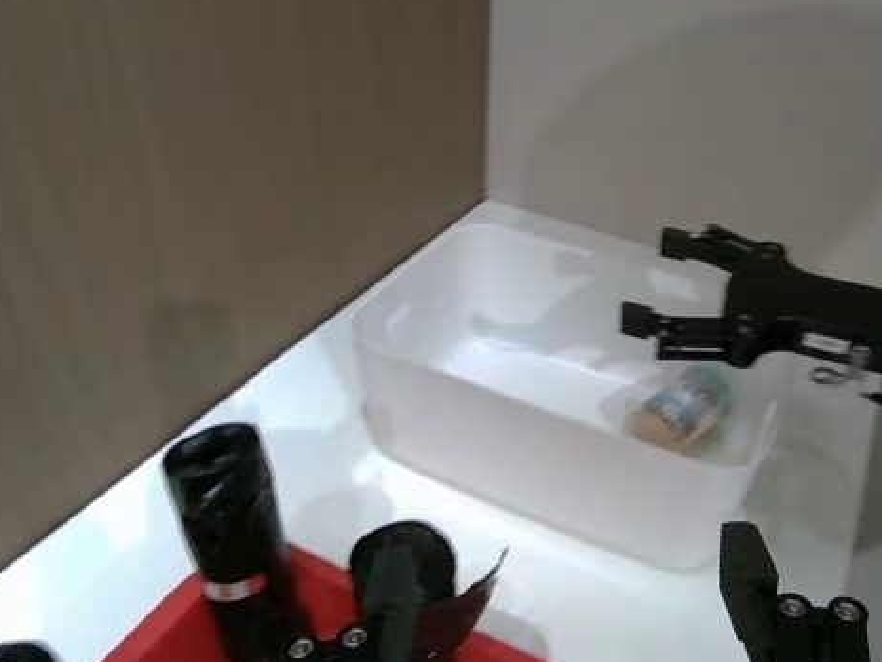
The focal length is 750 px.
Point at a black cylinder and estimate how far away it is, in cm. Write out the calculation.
Location: (219, 476)
Edges: (201, 575), (286, 546)
Apparent size = √((286 - 201)² + (575 - 546)²) = 90 px
True size ≈ 4.3 cm
Depth = focal length · true size / apparent size = 750 · 4.3 / 90 = 35.8 cm
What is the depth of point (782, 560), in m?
0.525
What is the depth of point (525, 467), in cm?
50.6
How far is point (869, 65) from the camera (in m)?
0.671
